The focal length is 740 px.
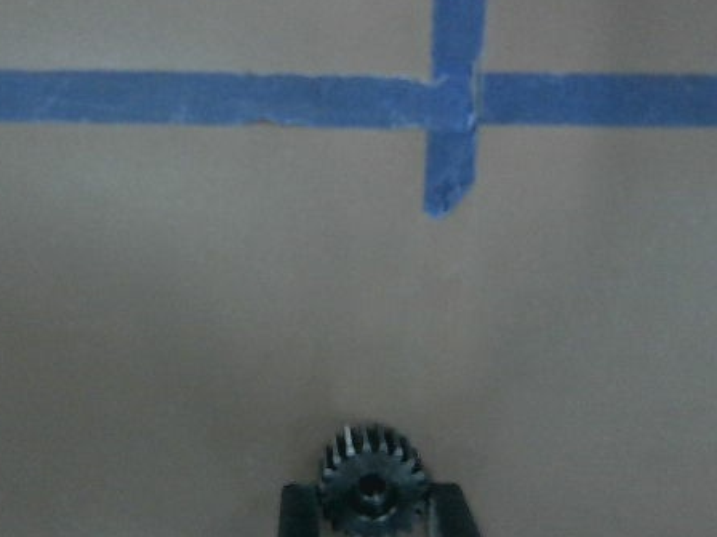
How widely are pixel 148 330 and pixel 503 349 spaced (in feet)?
0.24

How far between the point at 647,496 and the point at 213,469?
0.09 m

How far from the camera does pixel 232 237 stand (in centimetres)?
14.6

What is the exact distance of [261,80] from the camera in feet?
0.46

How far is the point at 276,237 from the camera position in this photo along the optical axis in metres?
0.15

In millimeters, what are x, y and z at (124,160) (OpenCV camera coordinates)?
(-46, -21, 142)

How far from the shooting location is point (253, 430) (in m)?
0.15

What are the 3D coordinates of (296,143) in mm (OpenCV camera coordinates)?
(-12, -24, 143)

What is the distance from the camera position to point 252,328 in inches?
5.89

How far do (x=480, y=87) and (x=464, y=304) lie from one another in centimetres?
4.3

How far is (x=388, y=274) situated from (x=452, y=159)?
0.085 ft

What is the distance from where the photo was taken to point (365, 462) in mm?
150

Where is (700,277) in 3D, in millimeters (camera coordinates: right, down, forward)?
(68, 2, 151)

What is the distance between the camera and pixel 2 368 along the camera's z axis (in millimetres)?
149

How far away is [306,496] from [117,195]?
7.1 cm

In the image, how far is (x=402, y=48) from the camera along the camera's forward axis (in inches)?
5.51

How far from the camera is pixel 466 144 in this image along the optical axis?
14.4 cm
